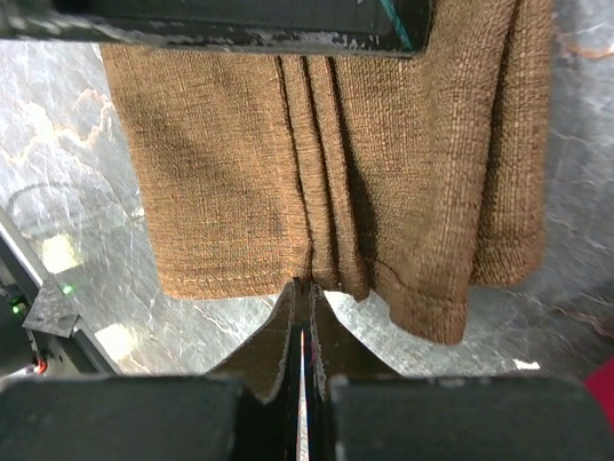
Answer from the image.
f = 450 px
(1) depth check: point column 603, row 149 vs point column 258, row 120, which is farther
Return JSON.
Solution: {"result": "point column 258, row 120"}
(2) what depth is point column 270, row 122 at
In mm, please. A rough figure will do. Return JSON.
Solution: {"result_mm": 141}
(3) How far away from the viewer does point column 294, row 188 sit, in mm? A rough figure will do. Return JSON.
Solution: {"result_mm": 142}
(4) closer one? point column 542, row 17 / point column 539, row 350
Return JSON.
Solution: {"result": "point column 542, row 17"}
